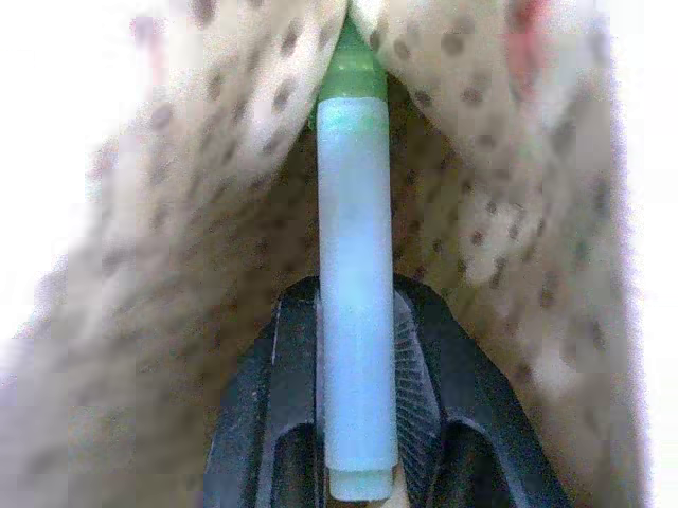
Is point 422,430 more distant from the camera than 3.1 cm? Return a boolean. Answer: True
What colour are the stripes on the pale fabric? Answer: The fabric doesn't have stripes; it is patterned with dark dots.
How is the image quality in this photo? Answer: Grainy and soft, with overexposed bright areas at the sides.
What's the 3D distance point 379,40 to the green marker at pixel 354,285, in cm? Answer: About 4.6 cm
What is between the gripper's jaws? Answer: The gripper is holding a pale marker-like object with a green end.
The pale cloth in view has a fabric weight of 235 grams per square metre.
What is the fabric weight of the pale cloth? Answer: 235 grams per square metre
